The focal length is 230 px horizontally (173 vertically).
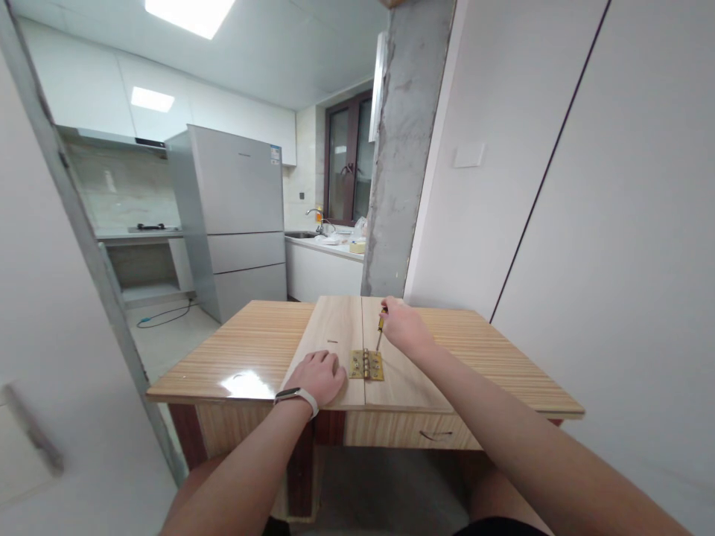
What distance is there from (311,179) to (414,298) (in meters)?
2.03

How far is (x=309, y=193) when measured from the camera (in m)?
2.47

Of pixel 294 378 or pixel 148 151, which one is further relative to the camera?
pixel 148 151

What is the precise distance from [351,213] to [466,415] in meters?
2.20

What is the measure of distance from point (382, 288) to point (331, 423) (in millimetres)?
760

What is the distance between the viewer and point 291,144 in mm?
2354

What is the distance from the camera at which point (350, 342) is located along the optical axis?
630 millimetres

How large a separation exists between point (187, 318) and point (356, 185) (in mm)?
2231

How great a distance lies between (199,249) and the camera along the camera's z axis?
164.9 centimetres

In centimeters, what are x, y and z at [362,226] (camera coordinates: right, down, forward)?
(3.5, -40.7, 169.1)

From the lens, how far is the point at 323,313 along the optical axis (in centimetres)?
78.7

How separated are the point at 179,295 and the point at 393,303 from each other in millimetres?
2661

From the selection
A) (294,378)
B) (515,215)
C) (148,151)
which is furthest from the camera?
(148,151)

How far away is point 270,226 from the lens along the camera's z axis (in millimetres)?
1702

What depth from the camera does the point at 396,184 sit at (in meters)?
0.96

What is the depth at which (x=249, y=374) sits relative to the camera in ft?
1.72

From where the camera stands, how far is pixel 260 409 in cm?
49.6

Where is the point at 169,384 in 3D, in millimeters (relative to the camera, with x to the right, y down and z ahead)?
(-398, 329, 501)

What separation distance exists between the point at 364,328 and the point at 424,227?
0.61 m

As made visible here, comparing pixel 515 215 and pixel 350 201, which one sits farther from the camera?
pixel 350 201

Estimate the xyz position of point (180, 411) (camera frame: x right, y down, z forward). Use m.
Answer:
(-0.381, 0.412, 0.510)

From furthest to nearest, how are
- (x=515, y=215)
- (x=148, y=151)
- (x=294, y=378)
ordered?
(x=148, y=151), (x=515, y=215), (x=294, y=378)
